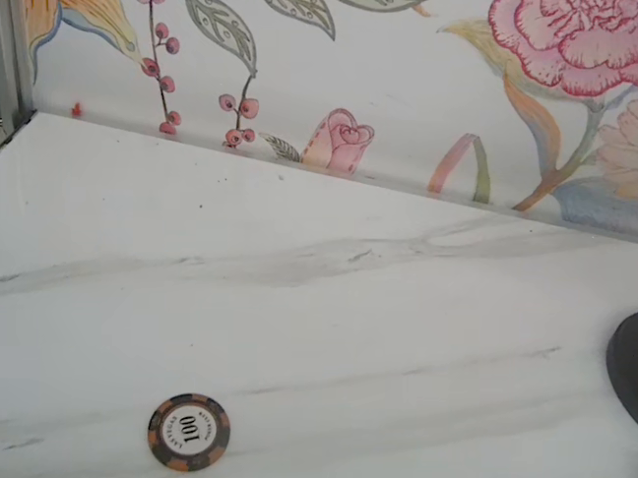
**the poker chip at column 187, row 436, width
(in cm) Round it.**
4 centimetres.

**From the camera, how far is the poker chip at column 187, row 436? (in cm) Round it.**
32 centimetres.

